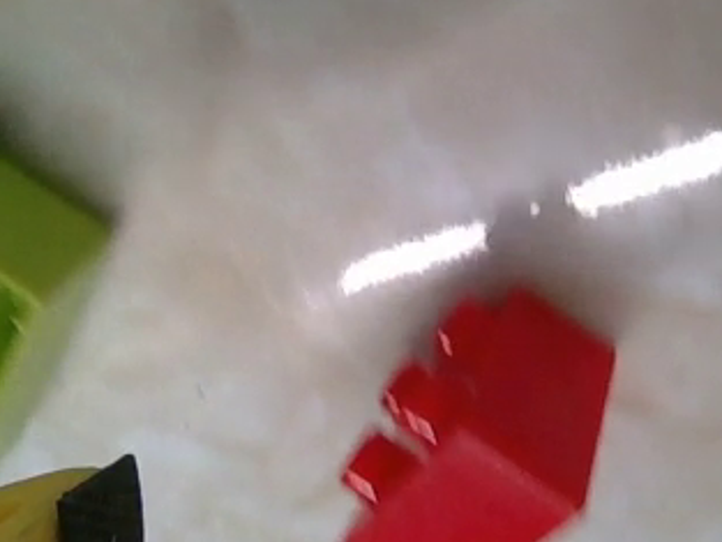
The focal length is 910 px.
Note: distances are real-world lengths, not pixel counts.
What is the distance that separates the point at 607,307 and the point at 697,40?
4.3cm

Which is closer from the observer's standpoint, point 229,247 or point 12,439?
point 229,247

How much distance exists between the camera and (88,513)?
0.09 metres

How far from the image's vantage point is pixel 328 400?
163 mm

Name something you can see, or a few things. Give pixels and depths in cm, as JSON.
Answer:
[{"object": "red lego", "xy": [478, 462], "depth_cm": 11.4}]

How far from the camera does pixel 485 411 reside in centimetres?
11.6

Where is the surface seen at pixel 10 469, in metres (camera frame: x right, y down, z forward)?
(-0.074, 0.042, 0.208)

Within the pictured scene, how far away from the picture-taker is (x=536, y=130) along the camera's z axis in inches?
4.72

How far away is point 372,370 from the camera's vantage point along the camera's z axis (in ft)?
0.51

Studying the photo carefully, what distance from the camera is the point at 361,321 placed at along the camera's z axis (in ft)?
0.49

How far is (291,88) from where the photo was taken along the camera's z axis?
13.0 cm

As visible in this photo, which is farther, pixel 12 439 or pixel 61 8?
pixel 12 439

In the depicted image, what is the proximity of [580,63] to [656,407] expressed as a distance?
57 millimetres

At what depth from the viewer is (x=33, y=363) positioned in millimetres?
161

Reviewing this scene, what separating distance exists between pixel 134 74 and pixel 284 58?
0.085 feet

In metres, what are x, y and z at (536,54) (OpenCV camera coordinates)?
(0.023, -0.028, 0.114)

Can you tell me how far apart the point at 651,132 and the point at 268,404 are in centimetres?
8.7
